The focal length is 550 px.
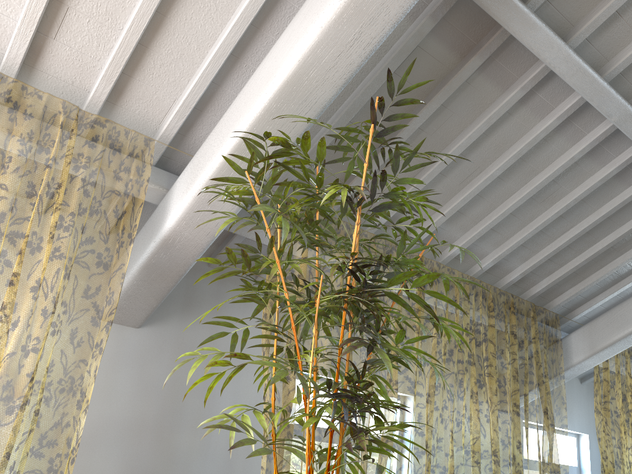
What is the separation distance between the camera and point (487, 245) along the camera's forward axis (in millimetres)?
4703

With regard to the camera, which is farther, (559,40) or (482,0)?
(559,40)

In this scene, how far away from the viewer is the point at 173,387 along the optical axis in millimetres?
3814

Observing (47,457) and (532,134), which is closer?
(532,134)

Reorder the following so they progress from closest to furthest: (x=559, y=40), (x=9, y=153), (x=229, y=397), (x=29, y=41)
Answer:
1. (x=29, y=41)
2. (x=559, y=40)
3. (x=229, y=397)
4. (x=9, y=153)

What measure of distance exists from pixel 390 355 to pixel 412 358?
0.09 m

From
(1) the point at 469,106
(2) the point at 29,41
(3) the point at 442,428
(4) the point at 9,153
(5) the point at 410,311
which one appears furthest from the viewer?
(4) the point at 9,153

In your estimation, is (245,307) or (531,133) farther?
(245,307)

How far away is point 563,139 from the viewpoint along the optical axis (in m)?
3.91

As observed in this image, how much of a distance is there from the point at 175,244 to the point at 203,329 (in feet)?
3.53

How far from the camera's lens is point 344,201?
2.04m

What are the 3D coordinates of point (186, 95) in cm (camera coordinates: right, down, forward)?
(-72, -79, 307)

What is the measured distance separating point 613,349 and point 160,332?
169 inches

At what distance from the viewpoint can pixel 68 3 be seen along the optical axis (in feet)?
8.71

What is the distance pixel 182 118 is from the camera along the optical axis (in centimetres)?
317

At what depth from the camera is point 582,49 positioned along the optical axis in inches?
133

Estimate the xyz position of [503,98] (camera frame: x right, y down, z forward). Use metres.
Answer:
(1.20, -0.89, 3.50)

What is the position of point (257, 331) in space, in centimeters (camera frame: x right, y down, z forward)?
(-46, 75, 433)

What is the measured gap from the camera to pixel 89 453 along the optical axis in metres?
3.39

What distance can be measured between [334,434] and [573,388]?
3.36 meters

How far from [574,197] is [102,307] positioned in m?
7.47

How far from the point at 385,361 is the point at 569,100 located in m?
2.65

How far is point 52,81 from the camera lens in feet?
9.63
